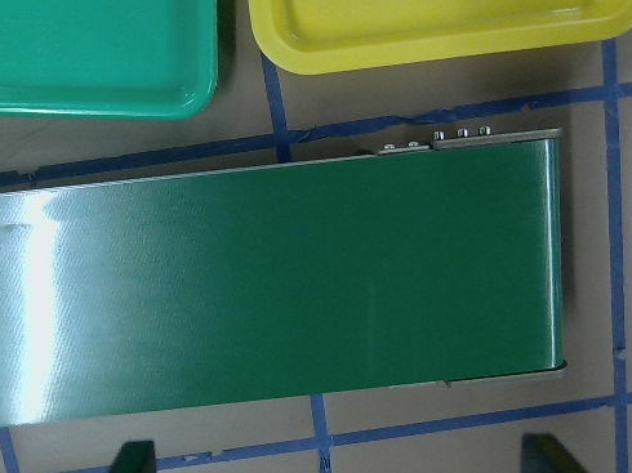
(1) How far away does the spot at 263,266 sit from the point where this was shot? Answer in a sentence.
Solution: The camera is 14.6 in from the spot at 263,266.
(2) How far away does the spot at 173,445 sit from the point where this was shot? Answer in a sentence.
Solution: The camera is 18.4 in from the spot at 173,445.
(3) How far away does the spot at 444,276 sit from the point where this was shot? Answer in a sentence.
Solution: The camera is 14.9 in from the spot at 444,276.
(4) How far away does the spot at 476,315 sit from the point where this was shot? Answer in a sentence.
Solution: The camera is 15.1 in from the spot at 476,315.
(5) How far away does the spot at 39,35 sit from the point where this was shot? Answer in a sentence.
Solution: The camera is 15.8 in from the spot at 39,35.
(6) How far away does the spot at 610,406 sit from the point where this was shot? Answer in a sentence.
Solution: The camera is 19.1 in from the spot at 610,406.
